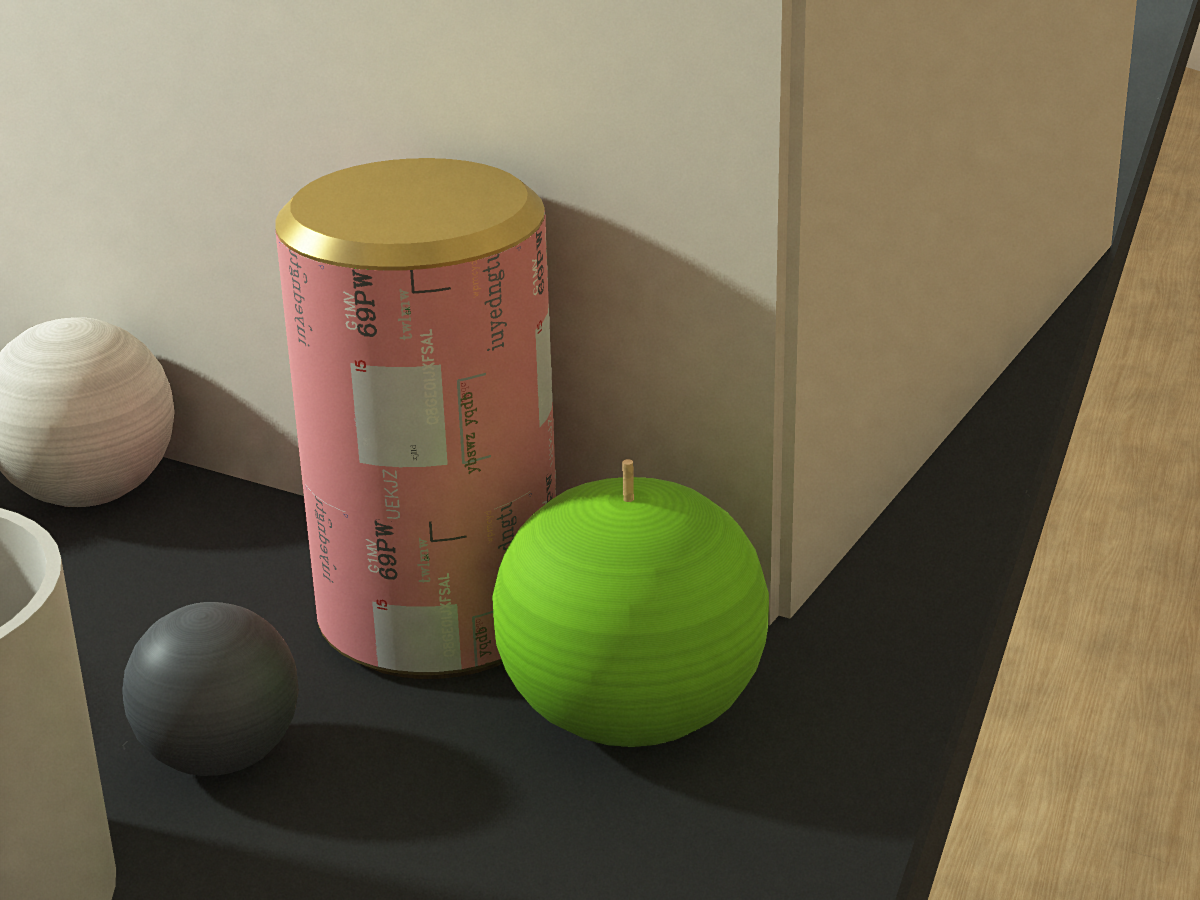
point-to-point distance the can near (x=417, y=400)–the ball near (x=81, y=412): 14.1cm
spatial distance pixel (x=1158, y=310) to pixel (x=505, y=708): 214.0cm
distant one of pixel (x=1158, y=310), the can near (x=417, y=400): pixel (x=1158, y=310)
pixel (x=755, y=554) z-depth: 48.5cm
far object pixel (x=685, y=607) vs the ball near (x=81, y=412): the ball near (x=81, y=412)
foreground pick, pixel (x=579, y=68) vs pixel (x=971, y=801): pixel (x=579, y=68)
